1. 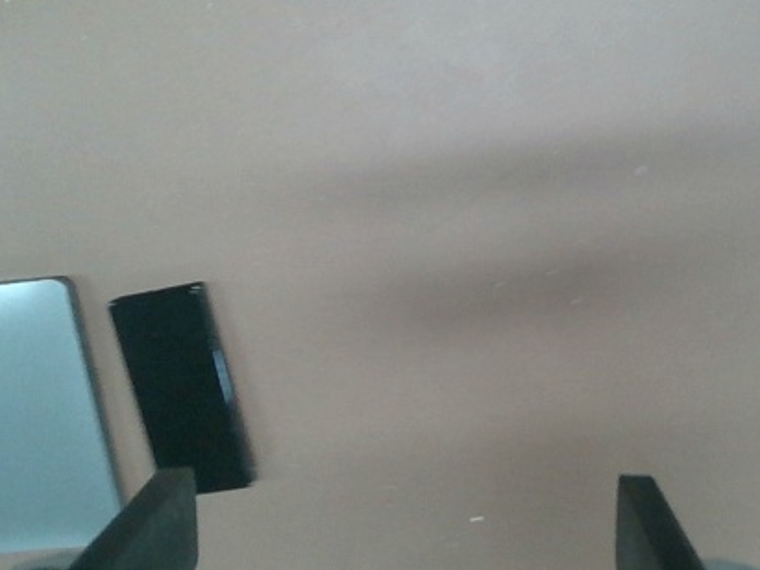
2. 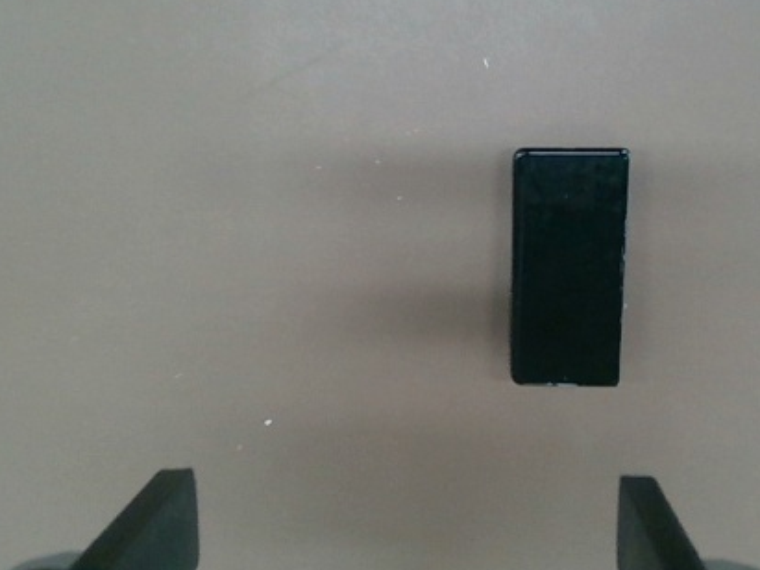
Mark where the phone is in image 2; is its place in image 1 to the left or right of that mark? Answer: left
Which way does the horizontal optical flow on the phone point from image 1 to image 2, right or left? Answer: right
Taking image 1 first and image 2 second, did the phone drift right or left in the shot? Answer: right
